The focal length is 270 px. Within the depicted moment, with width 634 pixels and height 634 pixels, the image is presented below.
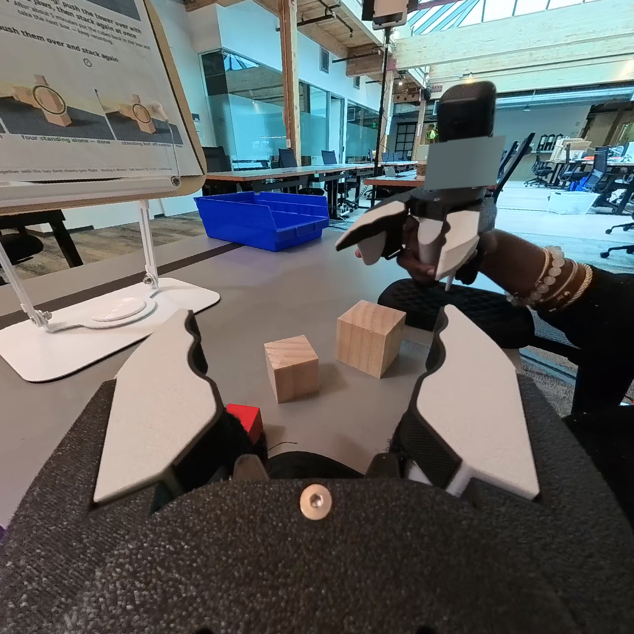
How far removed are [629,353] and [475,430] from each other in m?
0.409

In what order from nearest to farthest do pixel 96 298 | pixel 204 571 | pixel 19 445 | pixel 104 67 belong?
pixel 204 571 → pixel 19 445 → pixel 104 67 → pixel 96 298

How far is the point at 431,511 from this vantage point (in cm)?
4.8

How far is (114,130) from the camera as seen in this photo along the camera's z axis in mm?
292

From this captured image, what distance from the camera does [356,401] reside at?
9.16 inches

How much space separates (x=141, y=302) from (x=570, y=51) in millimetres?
7868

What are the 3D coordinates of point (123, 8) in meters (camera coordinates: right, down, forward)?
(-0.214, -0.343, 0.296)

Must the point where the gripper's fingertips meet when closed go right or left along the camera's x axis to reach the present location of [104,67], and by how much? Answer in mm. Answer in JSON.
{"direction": "left", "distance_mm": 226}

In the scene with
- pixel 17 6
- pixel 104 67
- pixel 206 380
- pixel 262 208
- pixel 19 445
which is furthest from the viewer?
pixel 262 208

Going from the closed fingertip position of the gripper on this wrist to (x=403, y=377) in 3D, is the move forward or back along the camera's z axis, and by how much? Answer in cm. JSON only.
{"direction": "forward", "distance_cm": 11.3}

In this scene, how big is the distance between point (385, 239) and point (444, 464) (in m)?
0.268

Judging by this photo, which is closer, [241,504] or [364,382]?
[241,504]

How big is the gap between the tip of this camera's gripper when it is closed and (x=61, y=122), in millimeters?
324

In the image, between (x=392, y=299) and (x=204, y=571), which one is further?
(x=392, y=299)

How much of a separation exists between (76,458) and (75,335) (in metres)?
0.344

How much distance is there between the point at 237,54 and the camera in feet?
14.807

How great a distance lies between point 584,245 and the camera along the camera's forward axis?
9.896ft

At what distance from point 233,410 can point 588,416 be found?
1.186ft

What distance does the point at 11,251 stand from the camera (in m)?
1.507

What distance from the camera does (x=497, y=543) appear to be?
0.044 m

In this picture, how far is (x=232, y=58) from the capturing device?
4.530 metres

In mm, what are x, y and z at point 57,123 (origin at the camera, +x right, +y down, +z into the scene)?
(-247, -184, 253)

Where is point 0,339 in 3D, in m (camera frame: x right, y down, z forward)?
(-0.366, 0.027, 0.308)

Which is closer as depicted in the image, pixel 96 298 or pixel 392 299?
pixel 392 299

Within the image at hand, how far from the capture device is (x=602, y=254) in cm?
266.2

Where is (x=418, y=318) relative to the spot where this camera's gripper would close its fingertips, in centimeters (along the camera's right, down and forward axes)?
(12.7, 1.0, 18.6)
